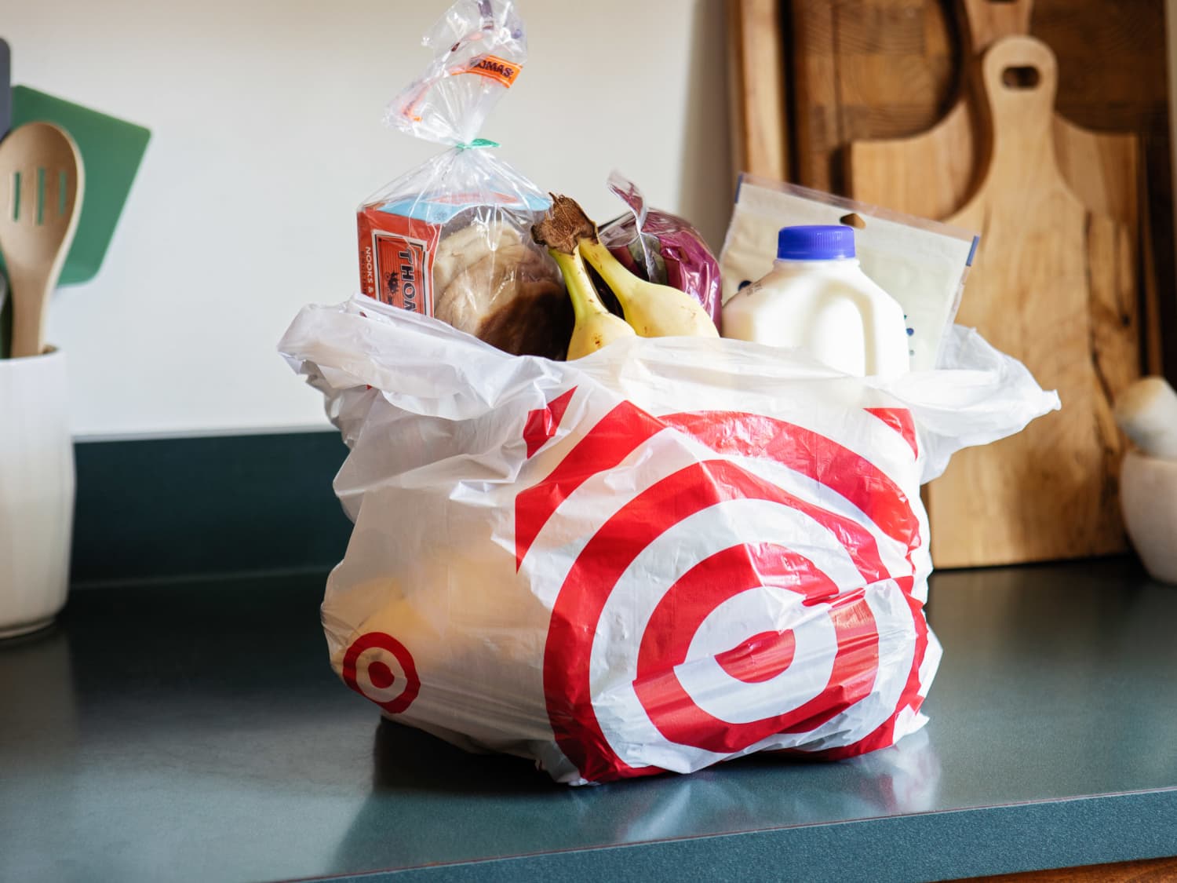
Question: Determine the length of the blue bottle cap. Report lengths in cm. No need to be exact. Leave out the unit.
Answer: 4

